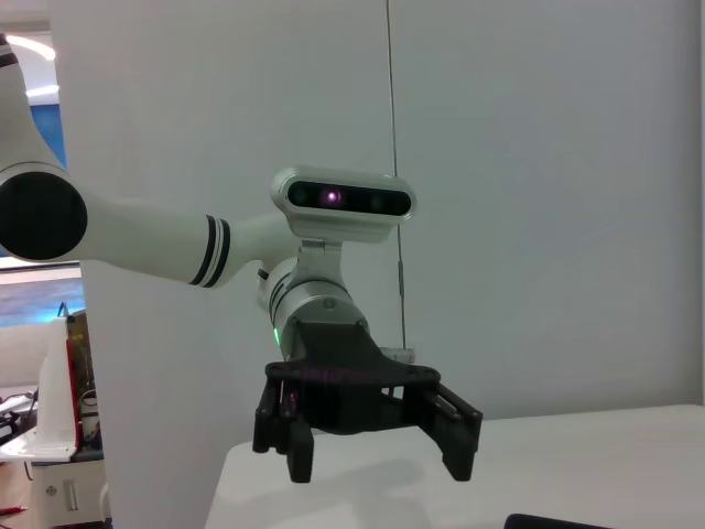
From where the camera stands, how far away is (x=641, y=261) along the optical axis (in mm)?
831

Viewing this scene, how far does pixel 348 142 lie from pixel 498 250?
22.5 cm

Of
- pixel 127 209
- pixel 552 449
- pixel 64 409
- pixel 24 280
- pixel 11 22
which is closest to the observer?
pixel 127 209

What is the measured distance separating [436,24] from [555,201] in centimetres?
25.1

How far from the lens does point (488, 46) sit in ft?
2.534

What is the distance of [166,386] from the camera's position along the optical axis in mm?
818

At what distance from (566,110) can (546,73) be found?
5.0 centimetres

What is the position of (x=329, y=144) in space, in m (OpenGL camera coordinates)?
(-0.035, 0.142, -0.778)

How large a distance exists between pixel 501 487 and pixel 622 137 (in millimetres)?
433

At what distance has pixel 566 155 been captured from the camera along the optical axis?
800 mm

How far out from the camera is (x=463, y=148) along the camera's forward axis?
2.589 ft

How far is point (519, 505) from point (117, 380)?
0.488 m

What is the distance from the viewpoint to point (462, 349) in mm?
834

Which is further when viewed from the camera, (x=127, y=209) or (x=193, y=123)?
(x=193, y=123)

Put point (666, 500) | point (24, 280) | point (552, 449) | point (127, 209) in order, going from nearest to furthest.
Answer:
point (127, 209), point (666, 500), point (552, 449), point (24, 280)

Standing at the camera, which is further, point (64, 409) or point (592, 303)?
point (64, 409)

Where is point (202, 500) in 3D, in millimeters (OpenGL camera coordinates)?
(-197, -294, -843)

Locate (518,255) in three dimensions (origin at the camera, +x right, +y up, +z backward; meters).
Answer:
(0.194, 0.014, -0.819)

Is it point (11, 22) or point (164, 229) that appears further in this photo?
point (11, 22)

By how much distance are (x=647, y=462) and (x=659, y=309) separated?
8.40 inches

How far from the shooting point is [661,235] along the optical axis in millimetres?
826

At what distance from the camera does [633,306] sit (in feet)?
2.755

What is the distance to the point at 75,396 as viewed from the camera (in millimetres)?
2132
